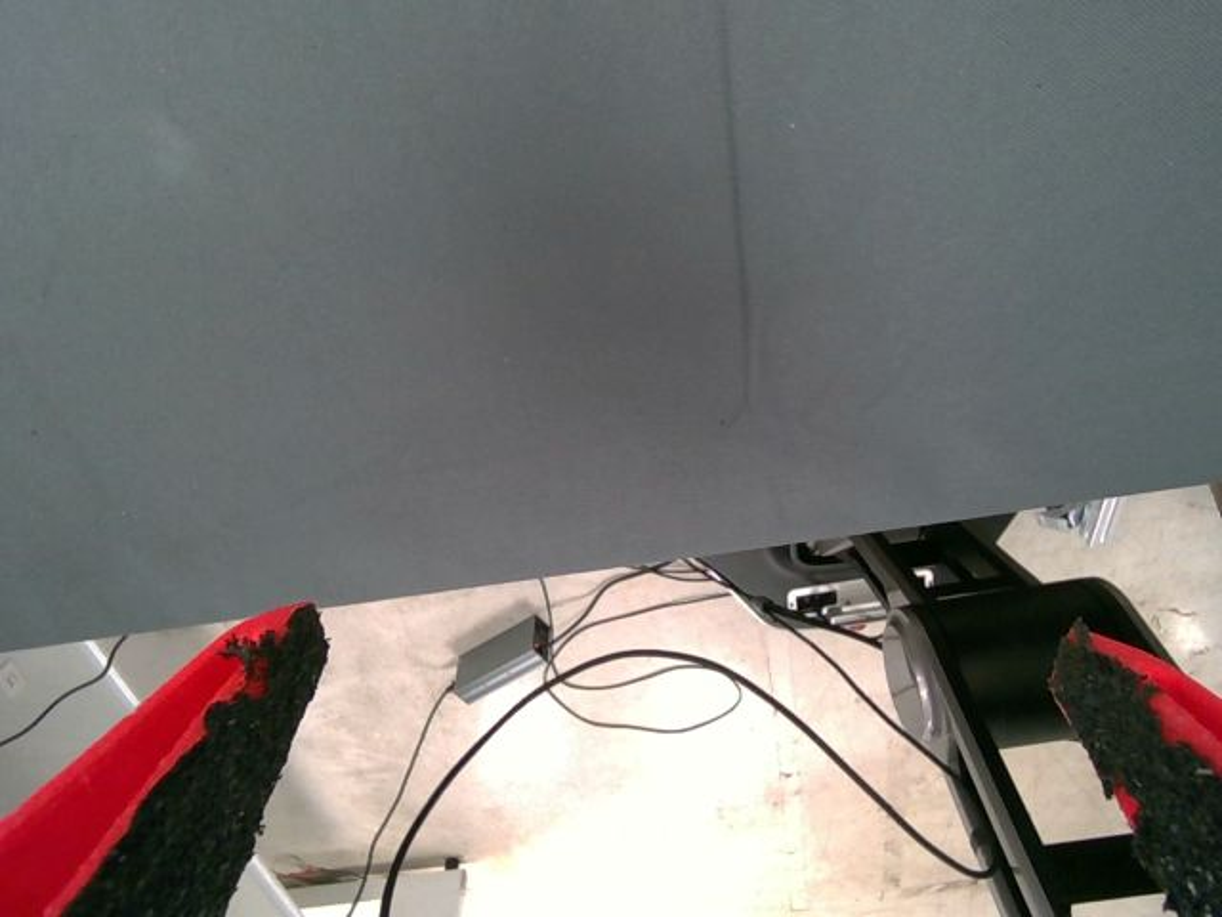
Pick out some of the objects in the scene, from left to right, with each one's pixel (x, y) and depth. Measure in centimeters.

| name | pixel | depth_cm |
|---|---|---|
| gray metal power adapter | [524, 646] | 151.3 |
| black metal frame | [970, 637] | 59.3 |

